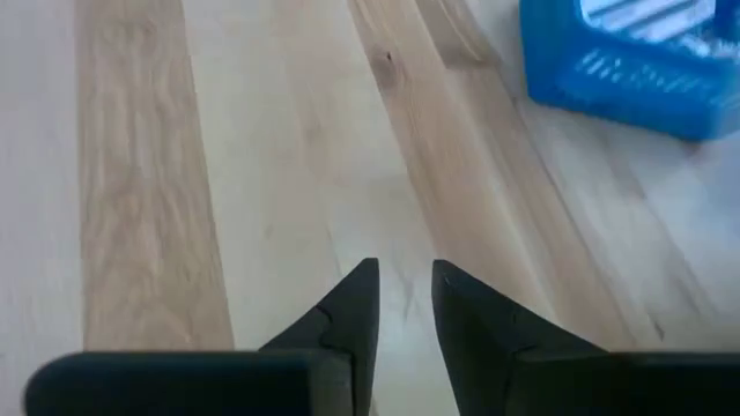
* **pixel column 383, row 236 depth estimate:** 15.8 cm
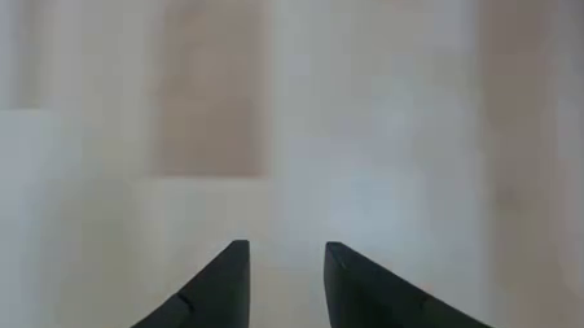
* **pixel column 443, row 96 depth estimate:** 17.8 cm
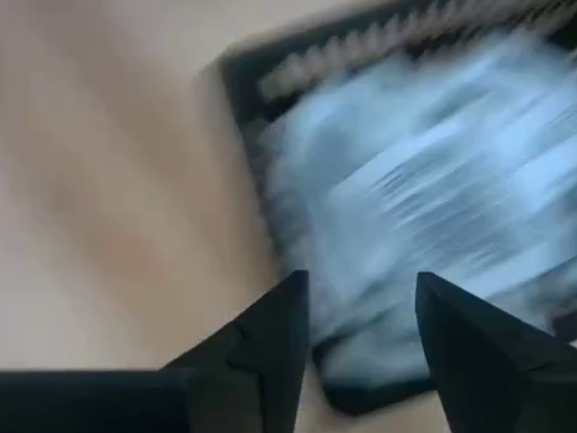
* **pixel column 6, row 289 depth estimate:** 17.9 cm
